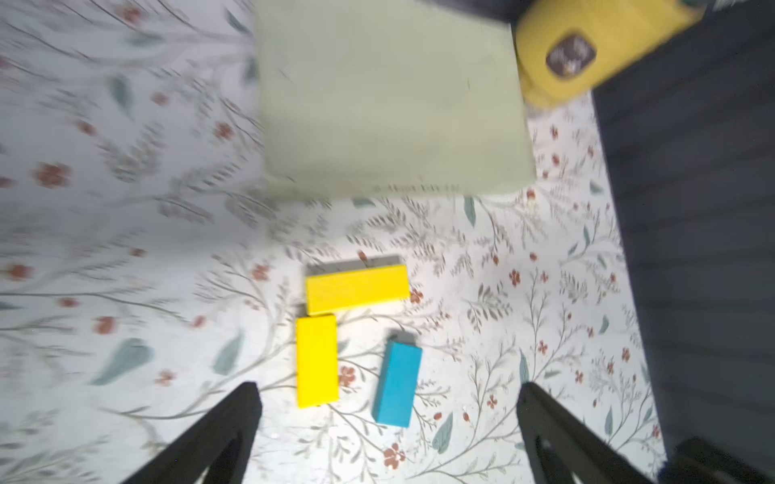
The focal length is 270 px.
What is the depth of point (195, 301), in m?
0.197
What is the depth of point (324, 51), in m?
0.221
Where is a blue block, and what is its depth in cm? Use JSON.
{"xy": [391, 412], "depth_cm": 22.1}
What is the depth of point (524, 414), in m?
0.090
